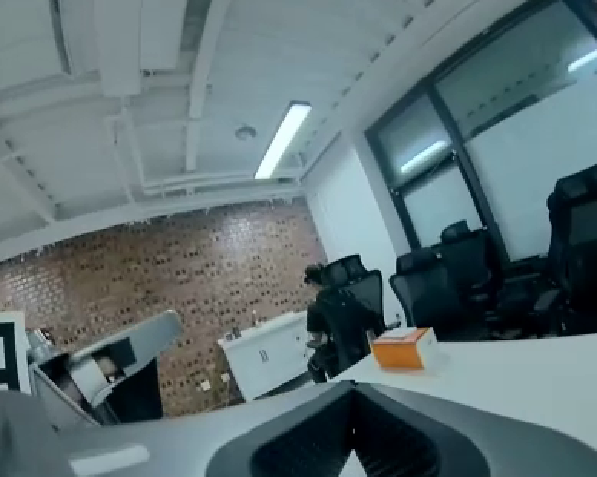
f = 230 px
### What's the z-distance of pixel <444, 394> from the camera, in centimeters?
29 cm

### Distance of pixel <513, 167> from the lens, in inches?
54 in

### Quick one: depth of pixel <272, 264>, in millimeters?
3109 mm

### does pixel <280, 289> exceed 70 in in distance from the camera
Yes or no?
yes

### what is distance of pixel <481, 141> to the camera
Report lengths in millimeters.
1579 mm

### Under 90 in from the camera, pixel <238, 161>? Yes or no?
no

